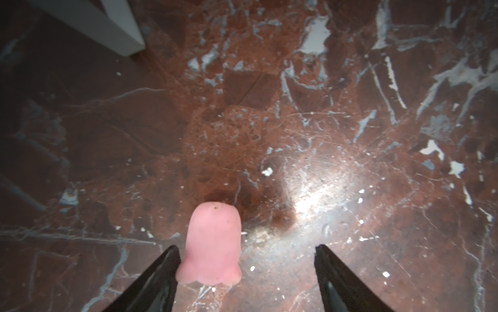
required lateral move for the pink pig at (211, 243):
Left.
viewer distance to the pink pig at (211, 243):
9cm.
